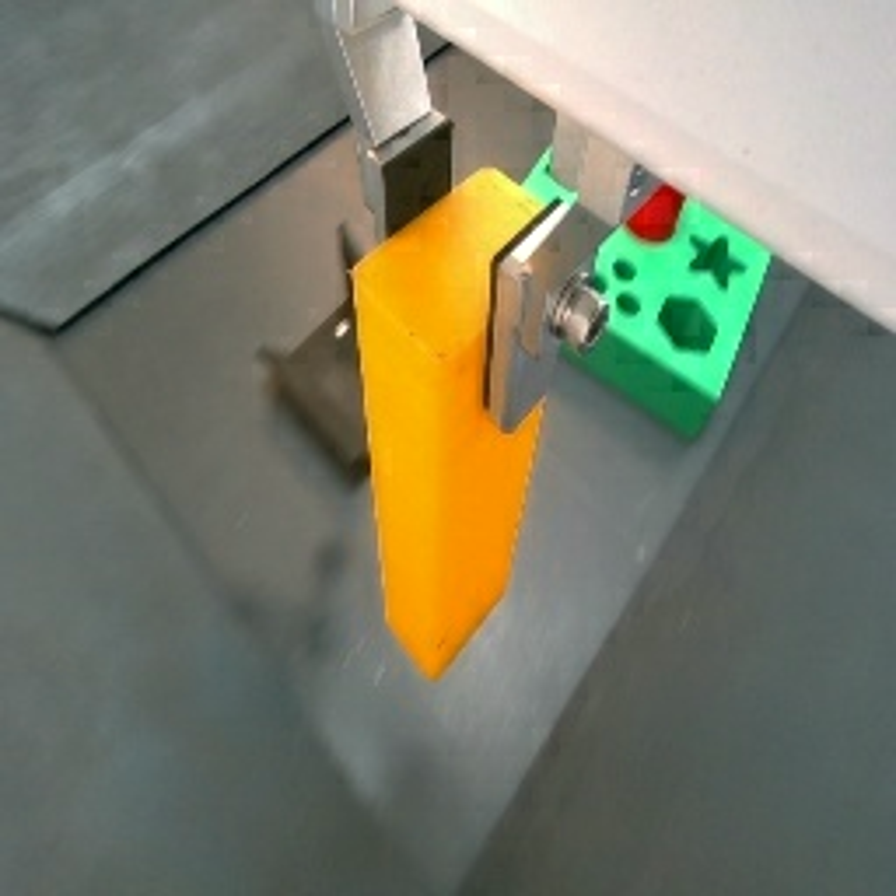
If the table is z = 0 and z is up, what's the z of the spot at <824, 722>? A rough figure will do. approx. 12 cm
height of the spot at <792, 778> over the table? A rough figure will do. approx. 12 cm
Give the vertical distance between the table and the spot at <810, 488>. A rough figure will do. approx. 7 cm
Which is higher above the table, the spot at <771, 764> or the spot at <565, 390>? the spot at <771, 764>
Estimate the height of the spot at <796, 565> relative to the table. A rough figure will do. approx. 8 cm
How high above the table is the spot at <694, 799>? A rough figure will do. approx. 9 cm
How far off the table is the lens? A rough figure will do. approx. 40 cm
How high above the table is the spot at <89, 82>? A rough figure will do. approx. 9 cm
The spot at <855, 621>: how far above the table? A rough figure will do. approx. 12 cm
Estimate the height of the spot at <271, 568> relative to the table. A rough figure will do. approx. 0 cm
